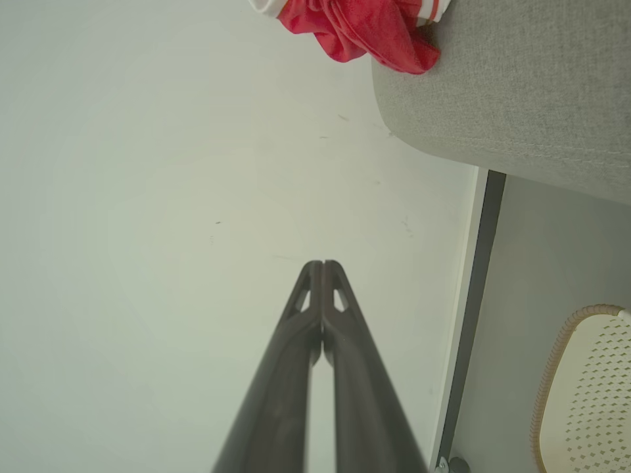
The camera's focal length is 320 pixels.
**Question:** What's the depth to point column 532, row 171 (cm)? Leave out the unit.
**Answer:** 21.8

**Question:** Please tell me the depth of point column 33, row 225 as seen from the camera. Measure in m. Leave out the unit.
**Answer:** 0.607

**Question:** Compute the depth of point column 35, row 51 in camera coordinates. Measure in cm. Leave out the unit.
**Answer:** 51.4

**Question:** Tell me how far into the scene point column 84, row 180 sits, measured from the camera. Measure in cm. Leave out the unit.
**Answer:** 59.1

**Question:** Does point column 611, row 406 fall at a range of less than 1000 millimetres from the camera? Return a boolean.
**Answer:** True

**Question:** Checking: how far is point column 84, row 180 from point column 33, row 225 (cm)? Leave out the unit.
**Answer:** 13.8

